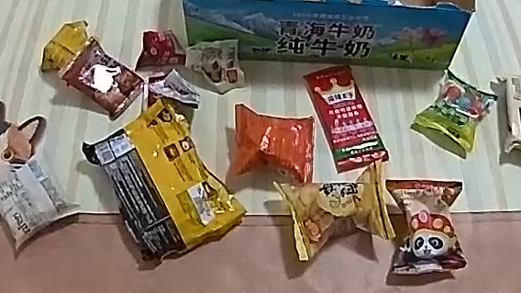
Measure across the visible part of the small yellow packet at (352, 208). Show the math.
True span ~ 9.5 cm
Opposite edges: (293, 221), (385, 202)
Span in the image = sqrt((385 - 293)**2 + (221 - 202)**2) = 94 px
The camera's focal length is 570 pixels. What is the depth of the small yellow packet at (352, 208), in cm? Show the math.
Depth = focal length * true span / span in the image = 570 * 9.5 / 94 = 57.6 cm
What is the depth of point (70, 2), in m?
0.728
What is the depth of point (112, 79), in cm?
64.7
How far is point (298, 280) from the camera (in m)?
0.547
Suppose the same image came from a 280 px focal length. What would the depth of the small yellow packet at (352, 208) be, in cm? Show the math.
Depth = focal length * true span / span in the image = 280 * 9.5 / 94 = 28.3 cm
